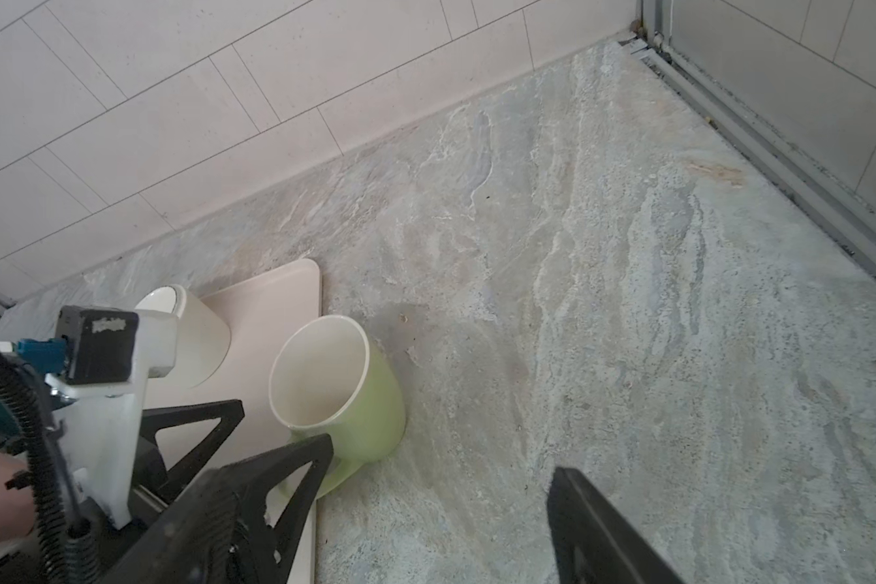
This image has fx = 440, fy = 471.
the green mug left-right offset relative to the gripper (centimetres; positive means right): -1.4
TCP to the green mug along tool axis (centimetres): 15.5
